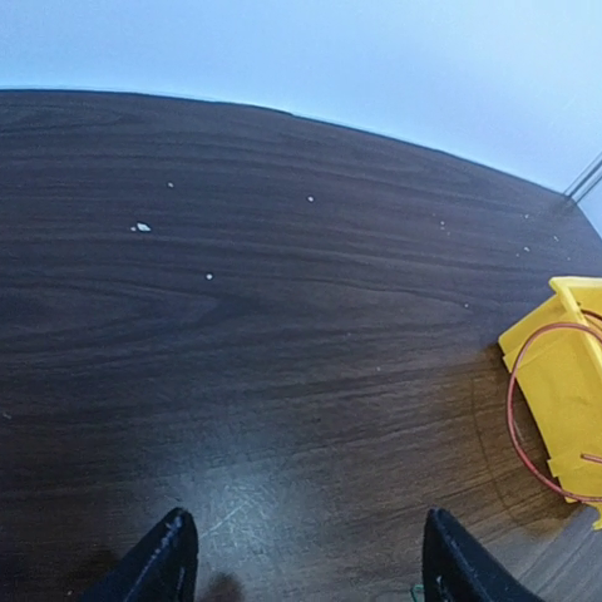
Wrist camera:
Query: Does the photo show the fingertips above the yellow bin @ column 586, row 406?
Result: No.
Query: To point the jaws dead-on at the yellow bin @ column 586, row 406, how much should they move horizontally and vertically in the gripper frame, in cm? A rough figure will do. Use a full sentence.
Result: Aligning the claw with the yellow bin @ column 586, row 406 in the tool frame takes 19cm to the right and 7cm down.
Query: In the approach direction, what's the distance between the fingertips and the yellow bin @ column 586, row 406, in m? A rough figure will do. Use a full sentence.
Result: Projected onto the approach axis, the distance from the fingertips to the yellow bin @ column 586, row 406 comes to 0.13m.
